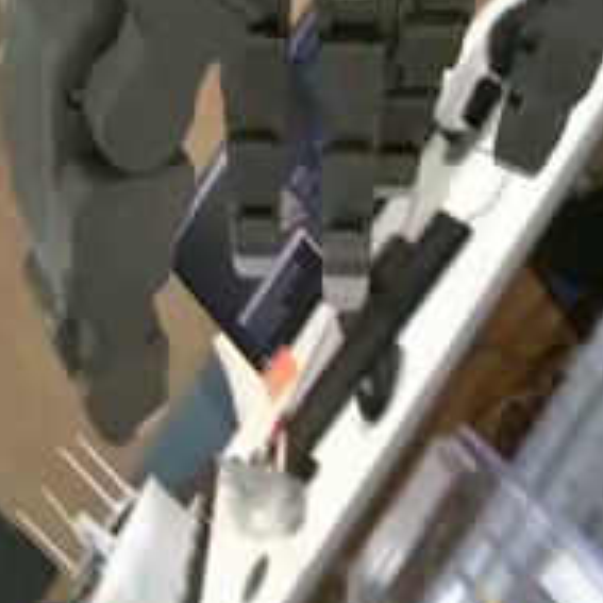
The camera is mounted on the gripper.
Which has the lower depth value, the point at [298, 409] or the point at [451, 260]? the point at [451, 260]
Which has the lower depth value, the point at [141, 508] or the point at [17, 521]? the point at [141, 508]
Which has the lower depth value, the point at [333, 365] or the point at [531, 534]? the point at [531, 534]
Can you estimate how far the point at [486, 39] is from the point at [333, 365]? 64.2 cm
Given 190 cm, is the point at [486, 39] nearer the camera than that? yep
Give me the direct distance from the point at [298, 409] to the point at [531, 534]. 67.8 cm
